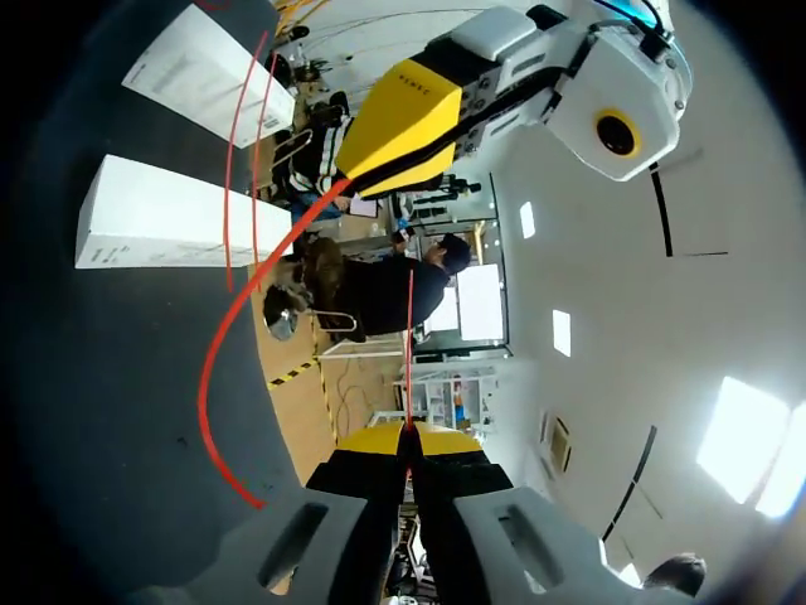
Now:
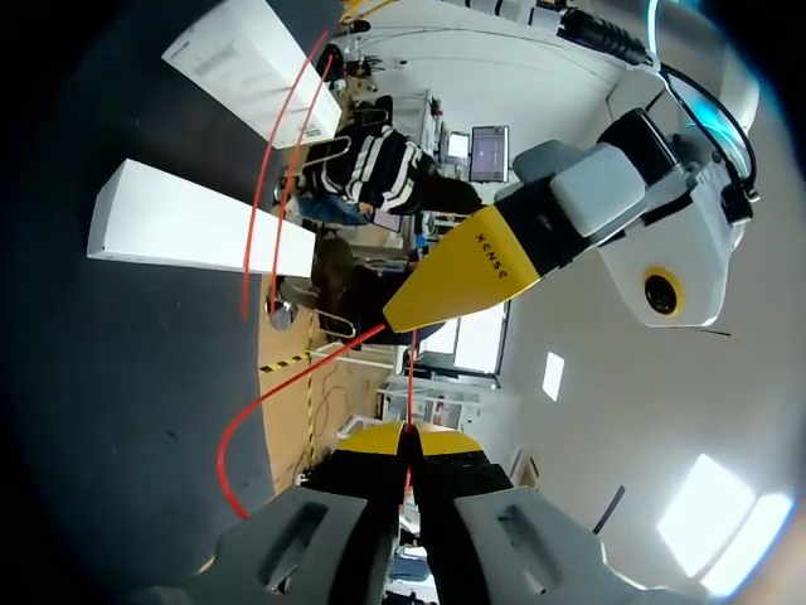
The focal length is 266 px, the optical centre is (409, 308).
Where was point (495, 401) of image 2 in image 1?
[511, 369]
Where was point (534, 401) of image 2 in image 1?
[549, 361]
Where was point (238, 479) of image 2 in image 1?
[261, 482]
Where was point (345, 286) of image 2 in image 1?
[338, 283]
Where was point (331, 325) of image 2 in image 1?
[332, 323]
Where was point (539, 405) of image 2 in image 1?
[555, 364]
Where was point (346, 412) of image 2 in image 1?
[367, 410]
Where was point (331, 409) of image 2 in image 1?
[351, 409]
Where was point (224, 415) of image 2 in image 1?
[233, 414]
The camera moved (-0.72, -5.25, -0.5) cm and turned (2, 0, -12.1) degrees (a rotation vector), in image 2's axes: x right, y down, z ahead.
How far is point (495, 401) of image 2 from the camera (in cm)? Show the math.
In image 1: (511, 369)
Lens distortion: small
Corrected for the turn = (511, 369) rotated by (-2, 0, 12.1) degrees = (496, 399)
Shift in y = 399 - 401 = -2 px, too small to triangulate
Depth ~ 429.4 cm
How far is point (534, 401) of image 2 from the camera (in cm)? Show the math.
In image 1: (549, 361)
Lens distortion: too large to triangulate
Depth ~ 366.4 cm
